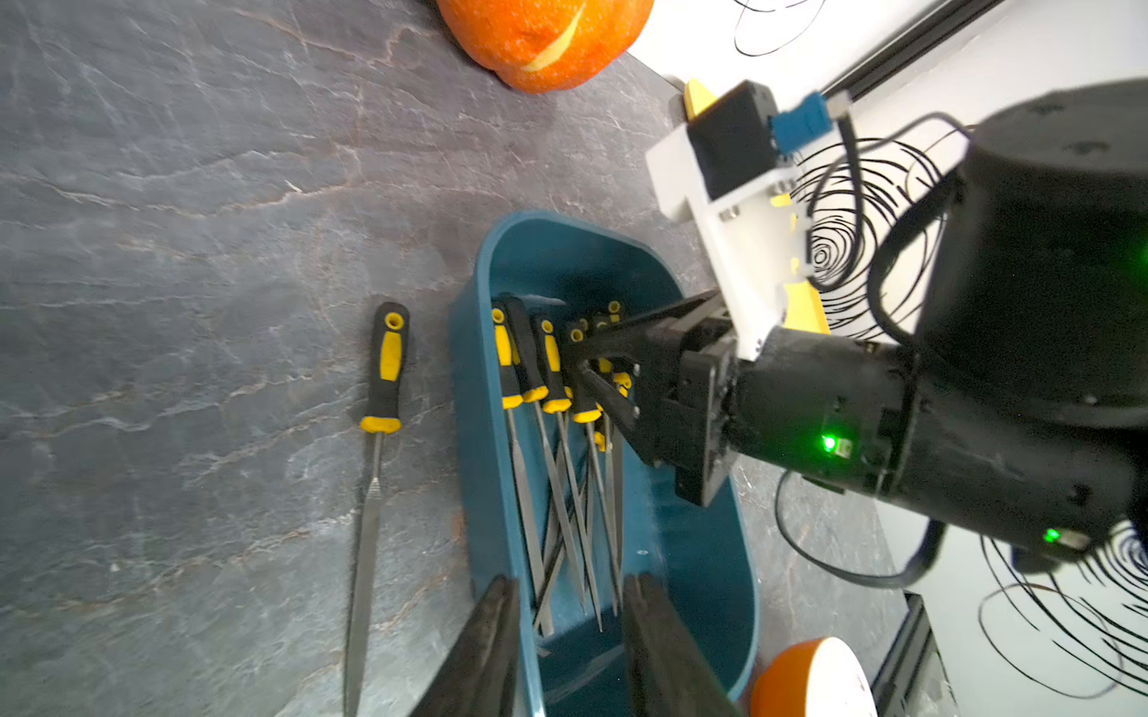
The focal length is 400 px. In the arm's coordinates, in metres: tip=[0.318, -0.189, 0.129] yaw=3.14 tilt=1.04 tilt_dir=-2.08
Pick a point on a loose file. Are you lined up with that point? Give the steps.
Loose file: at (384, 372)
Where the gripper would land if lowered straight down: (399, 565)
Offset right in the image: about -0.023 m
Offset up in the image: about 0.079 m
Image right, in the arm's axes = (cos(yaw), sin(yaw)) = (cos(3.14), sin(3.14)) = (-1.000, 0.002)
Image up, in the arm's axes = (-sin(yaw), cos(yaw)) = (-0.002, -1.000)
Move = offset right * image right + offset up * image up = -0.023 * (-1.000, 0.002) + 0.079 * (-0.002, -1.000) = (0.023, -0.079) m
Target = tip + move = (0.318, -0.189) + (0.023, -0.079) = (0.341, -0.268) m
Length of the move = sqrt(0.023^2 + (-0.079)^2) = 0.082 m
Lined up (within 0.02 m)? 0.082 >= 0.02, so no
